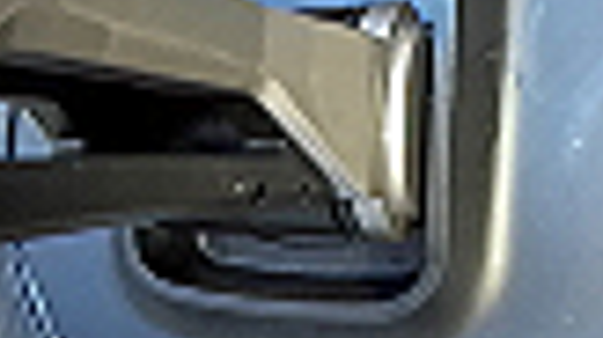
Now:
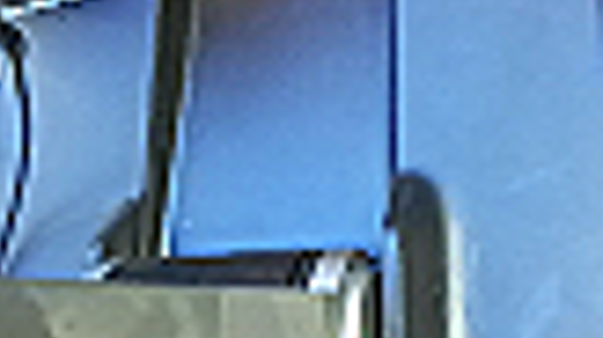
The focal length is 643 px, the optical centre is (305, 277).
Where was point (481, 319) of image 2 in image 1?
[537, 90]
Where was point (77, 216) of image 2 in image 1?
out of view
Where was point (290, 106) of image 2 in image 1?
out of view
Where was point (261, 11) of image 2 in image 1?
out of view
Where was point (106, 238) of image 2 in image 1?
hidden
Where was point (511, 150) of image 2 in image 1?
out of view
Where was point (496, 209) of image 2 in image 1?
out of view
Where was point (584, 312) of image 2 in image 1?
out of view
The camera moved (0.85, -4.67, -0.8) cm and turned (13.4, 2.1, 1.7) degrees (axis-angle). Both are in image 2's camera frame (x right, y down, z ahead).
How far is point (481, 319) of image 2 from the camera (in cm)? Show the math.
Match in image 1: (537, 90)
Lens distortion: small
Corrected for the turn = (537, 90) rotated by (-13.4, -2.1, -1.7) degrees = (499, 241)
Disparity in y = 241 − 319 = -78 px
Pixels from centre = 241 − 277 = -36 px
Depth = (focal length × move down − pixels from centre × move ahead) / disparity = (643 × (-4.67) − (-36) × (-0.8)) / (-78) = (-3002.81 − 28.8) / (-78) = -3031.61 / (-78) = 38.9 cm
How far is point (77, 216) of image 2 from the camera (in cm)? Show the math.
Match in image 1: out of view, so can't triangulate
Depth ≈ 50.0 cm
